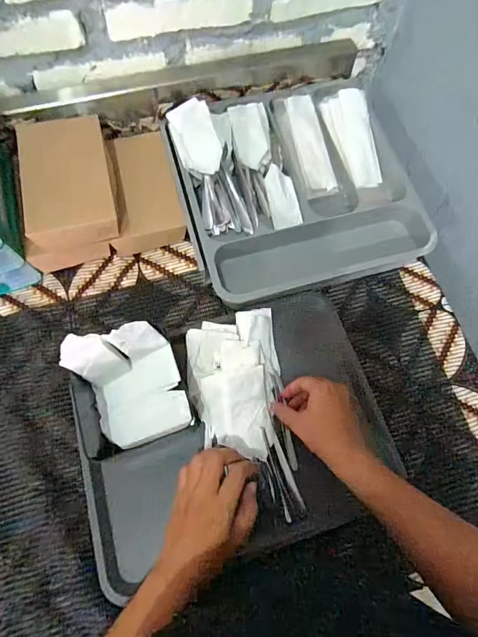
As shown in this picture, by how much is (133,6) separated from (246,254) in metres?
0.350

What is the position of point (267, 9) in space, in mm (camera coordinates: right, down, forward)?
(40, -436, 540)

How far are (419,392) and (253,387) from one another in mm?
226

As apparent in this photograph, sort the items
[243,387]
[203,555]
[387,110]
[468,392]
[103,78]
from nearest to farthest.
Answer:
[203,555] → [243,387] → [468,392] → [103,78] → [387,110]

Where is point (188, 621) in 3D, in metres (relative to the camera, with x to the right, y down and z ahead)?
(-0.045, 0.276, 0.370)

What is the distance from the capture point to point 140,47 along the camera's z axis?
0.548 m

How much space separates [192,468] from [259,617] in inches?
6.02

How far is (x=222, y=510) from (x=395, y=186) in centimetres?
51.4

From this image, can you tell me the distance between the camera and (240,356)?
1.539 feet

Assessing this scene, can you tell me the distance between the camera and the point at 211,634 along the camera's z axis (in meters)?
0.367

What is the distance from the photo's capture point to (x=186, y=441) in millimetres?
486

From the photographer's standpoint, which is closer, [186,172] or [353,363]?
[353,363]

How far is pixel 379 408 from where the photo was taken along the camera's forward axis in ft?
1.632

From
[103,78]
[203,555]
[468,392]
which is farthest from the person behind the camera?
[103,78]

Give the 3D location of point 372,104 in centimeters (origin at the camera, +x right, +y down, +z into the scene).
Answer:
(25.1, -39.9, 71.2)

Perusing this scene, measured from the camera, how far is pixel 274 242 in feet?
1.913

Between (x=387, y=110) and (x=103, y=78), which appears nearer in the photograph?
(x=103, y=78)

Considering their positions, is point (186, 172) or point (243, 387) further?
point (186, 172)

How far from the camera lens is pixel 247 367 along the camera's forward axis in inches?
18.09

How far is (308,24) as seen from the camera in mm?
575

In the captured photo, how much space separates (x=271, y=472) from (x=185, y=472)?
0.122 meters

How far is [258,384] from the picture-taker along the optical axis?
1.535 ft

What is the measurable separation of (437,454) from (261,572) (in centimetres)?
25.3
